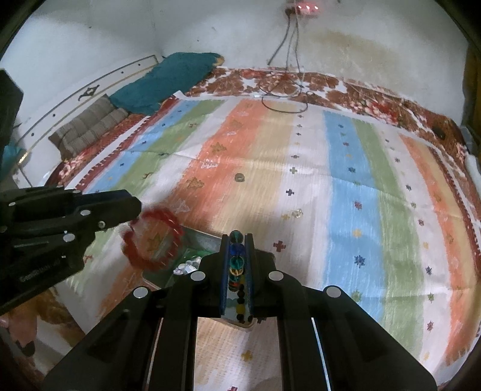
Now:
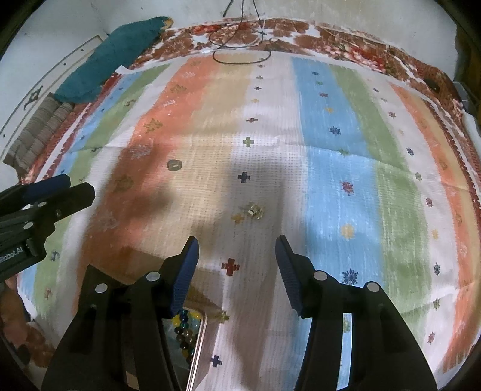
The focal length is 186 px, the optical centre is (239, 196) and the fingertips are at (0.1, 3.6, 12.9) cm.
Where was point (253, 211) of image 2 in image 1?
[296, 214]
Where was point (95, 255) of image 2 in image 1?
[163, 230]
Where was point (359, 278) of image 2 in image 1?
[366, 262]
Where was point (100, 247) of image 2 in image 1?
[171, 224]
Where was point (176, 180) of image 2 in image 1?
[241, 188]
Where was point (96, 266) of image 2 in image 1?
[162, 238]
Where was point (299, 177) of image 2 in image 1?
[327, 196]
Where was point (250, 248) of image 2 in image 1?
[293, 236]
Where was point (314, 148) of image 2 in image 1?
[337, 179]
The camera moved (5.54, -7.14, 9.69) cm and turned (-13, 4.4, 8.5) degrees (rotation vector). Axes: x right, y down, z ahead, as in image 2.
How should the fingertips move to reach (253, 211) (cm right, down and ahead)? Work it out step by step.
Same point in image 1: (296, 214)
Lens distortion: small
Without the rotation = (296, 214) rotated by (13, -4.4, -8.5) degrees = (280, 164)
Disparity in y = 164 − 211 = -47 px
Pixels from centre = 164 − 196 = -32 px
Depth = (focal length × move down − pixels from centre × move ahead) / disparity = (186 × (-7.14) − (-32) × 9.69) / (-47) = (-1328.04 − (-310.08)) / (-47) = -1017.96 / (-47) = 21.7 cm
Right of the camera = (x − centre x) × depth / focal length = (253 − 239) × 21.7 / 186 = 1.6 cm
Down from the camera = (y − centre y) × depth / focal length = (211 − 196) × 21.7 / 186 = 1.8 cm
From the fingertips = (right, down, depth) − fingertips = (1.6, 1.8, 21.7) − (0.1, 3.6, 12.9) = (1.5, -1.8, 8.8) cm
Would closing now pinch that exact spot? no
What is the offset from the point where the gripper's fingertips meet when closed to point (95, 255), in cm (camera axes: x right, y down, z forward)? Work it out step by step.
Same point in image 1: (163, 230)
Lens distortion: too large to triangulate
Depth ≈ 19.4 cm
Right of the camera ≈ -20.7 cm
Down from the camera ≈ 8.4 cm
From the fingertips = (right, down, depth) − fingertips = (-20.7, 8.4, 19.4) − (0.1, 3.6, 12.9) = (-20.8, 4.8, 6.5) cm
Would closing now pinch that exact spot? no
